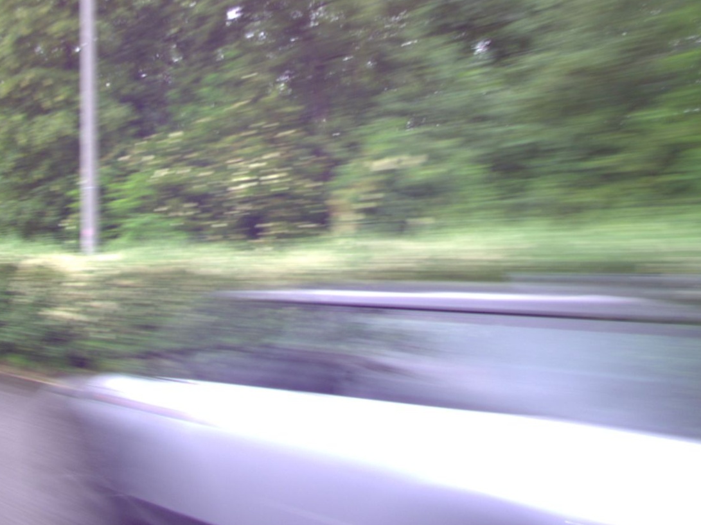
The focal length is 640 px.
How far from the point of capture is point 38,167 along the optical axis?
1796cm

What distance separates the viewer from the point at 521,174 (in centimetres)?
1188

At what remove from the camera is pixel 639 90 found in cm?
1140

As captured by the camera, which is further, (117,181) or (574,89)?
(117,181)

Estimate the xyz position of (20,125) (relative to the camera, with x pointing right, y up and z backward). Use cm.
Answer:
(-934, 381, -1688)

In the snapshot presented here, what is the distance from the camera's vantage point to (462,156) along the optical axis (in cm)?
1112

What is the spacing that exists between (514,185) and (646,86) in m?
2.40

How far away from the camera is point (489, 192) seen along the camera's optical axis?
35.9ft

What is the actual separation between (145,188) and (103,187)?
1678mm

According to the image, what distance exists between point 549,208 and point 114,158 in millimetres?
11825

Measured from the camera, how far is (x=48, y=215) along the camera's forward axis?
17179mm

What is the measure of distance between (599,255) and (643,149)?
7.07 meters

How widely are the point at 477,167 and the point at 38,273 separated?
713 centimetres

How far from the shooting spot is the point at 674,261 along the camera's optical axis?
415cm

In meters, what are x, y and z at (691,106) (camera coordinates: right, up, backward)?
(4.56, 2.08, -9.62)

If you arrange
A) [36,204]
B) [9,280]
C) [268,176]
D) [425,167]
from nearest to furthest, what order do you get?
[9,280]
[425,167]
[268,176]
[36,204]

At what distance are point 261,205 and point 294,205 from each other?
0.87 m

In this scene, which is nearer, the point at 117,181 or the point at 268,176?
the point at 268,176

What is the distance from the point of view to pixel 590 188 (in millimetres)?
10980

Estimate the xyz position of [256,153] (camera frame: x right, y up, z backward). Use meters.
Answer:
(-2.18, 2.45, -14.51)

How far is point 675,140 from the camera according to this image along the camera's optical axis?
10888 millimetres

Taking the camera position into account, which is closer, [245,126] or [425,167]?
[425,167]

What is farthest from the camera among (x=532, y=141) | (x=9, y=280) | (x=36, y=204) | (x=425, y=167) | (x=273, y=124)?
(x=36, y=204)
